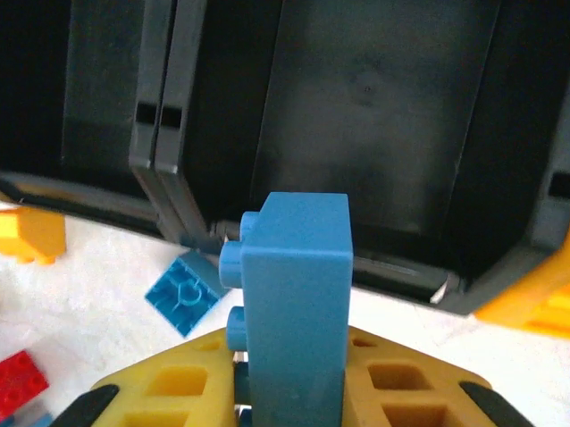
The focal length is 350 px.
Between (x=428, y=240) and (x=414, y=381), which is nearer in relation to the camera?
(x=414, y=381)

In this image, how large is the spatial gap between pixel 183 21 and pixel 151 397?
0.333 ft

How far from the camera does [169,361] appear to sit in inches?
2.80

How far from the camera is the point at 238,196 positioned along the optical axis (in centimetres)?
17.3

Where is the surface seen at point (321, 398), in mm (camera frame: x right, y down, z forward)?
(7, 38, 71)

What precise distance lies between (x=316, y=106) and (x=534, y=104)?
0.094 m

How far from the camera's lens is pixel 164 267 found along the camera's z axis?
0.206m

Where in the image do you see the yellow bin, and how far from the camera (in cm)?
(536, 302), 11.7 cm

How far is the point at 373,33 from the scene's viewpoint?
0.545 feet

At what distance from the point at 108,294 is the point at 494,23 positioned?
252 millimetres

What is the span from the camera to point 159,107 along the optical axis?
11.0 centimetres

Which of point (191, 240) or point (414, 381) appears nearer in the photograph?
point (414, 381)

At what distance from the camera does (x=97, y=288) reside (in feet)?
0.716

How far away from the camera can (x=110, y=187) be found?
0.167 metres

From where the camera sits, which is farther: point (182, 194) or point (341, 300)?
point (182, 194)

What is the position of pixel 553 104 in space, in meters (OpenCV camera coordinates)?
(0.072, -0.029, 0.095)

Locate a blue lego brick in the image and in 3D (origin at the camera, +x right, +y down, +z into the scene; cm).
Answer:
[295, 285], at (0.2, 1.3, 6.2)

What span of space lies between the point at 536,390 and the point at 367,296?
0.303 feet

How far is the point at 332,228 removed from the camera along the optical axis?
6.9cm
